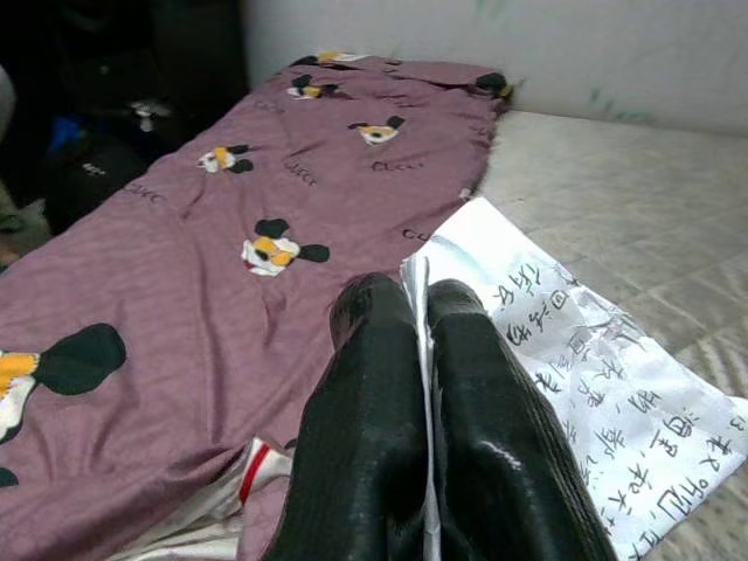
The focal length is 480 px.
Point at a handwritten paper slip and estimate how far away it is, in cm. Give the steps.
Position in the image: (656, 437)
Opposite edges: (447, 220), (702, 500)
Size in pixels = √((702 − 447)² + (500 − 220)²) = 379 px
Physical size ≈ 8.2 cm
Distance from the camera = focal length × physical size ÷ size in pixels = 480 × 8.2 ÷ 379 = 10.4 cm
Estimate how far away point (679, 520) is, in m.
0.10
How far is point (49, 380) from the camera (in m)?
0.50
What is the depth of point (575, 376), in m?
0.11
